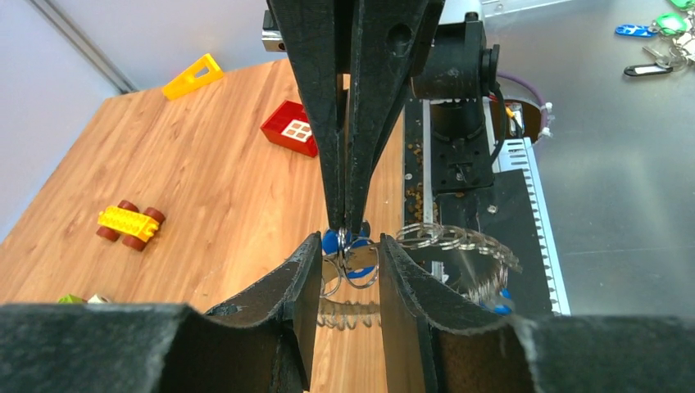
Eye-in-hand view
**Question:** Tell me how much farther the gripper must advance to line up with the red block. Measure in mm.
**Answer:** approx. 351 mm

**Question:** Sideways adjustment for the red block, in mm?
**Answer:** left by 106 mm

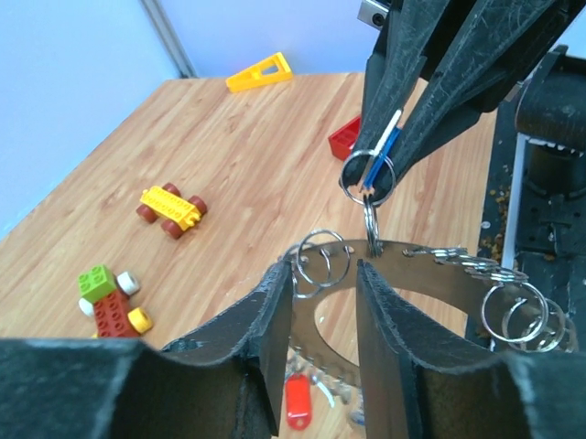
**Question:** Tell me how much farther the gripper must advance to line up with the red key seen at [298, 383]. Measure in mm.
**Answer:** approx. 31 mm

**Question:** Sideways adjustment for the red key seen at [298, 383], in mm?
**Answer:** left by 26 mm

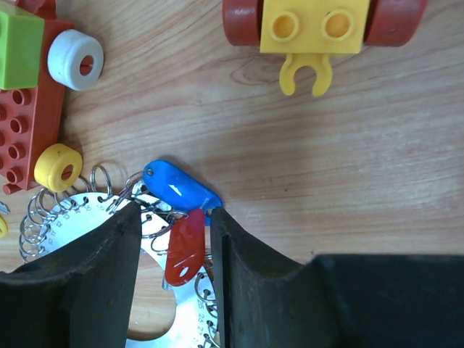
**Question:** Tell me how much farther the gripper must advance to line up with the blue key seen at [174, 188]. Measure in mm.
**Answer:** approx. 16 mm

**Question:** Sideways adjustment for the red key seen at [187, 235], in mm?
**Answer:** right by 6 mm

